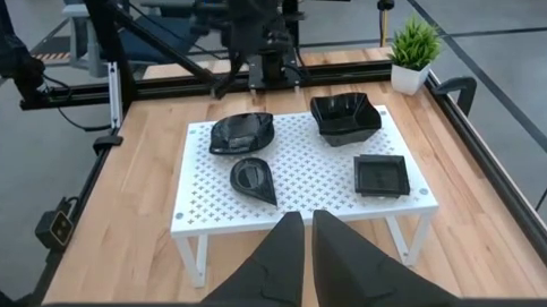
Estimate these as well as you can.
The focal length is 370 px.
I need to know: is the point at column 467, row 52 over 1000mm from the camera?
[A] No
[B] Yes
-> [B] Yes
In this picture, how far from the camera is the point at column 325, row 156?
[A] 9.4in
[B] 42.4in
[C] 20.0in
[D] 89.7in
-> [C] 20.0in
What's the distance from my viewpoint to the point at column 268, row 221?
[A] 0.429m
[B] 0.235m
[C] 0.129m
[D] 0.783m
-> [A] 0.429m
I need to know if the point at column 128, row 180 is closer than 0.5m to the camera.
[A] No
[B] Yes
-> [A] No
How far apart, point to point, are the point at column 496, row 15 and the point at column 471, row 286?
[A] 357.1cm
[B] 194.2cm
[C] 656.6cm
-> [A] 357.1cm
